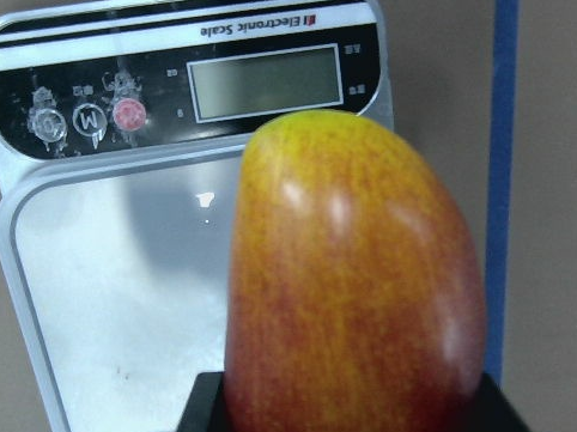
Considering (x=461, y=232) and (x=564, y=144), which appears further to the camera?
(x=564, y=144)

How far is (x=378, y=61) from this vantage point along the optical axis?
19.9 centimetres

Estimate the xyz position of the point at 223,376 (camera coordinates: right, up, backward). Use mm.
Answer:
(-18, -45, -153)

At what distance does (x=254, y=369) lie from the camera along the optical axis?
0.136 metres

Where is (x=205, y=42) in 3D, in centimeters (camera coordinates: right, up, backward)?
(-2.9, 6.0, -19.3)

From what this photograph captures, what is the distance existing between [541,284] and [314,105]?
0.445ft

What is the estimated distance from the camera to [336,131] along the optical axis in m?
0.139

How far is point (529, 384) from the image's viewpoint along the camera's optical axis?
0.261 metres

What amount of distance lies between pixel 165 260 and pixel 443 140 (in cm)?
12.3

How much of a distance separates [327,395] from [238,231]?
0.045m

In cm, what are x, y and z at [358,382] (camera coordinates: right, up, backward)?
(1.6, -3.9, -12.9)

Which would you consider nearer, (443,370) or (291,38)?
(443,370)

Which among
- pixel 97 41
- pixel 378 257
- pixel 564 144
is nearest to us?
pixel 378 257

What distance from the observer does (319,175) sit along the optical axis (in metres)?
0.131

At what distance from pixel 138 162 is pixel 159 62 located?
0.035 meters

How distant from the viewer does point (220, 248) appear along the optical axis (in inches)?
7.93

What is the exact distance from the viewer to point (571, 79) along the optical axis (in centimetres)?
23.1

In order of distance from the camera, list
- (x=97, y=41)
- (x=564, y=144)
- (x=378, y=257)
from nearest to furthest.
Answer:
(x=378, y=257) < (x=97, y=41) < (x=564, y=144)

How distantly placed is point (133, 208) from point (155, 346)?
5.3 centimetres

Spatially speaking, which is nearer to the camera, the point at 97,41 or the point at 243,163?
the point at 243,163

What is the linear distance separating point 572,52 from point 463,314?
0.150 m

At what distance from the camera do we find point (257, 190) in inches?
5.33

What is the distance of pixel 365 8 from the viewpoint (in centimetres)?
19.5
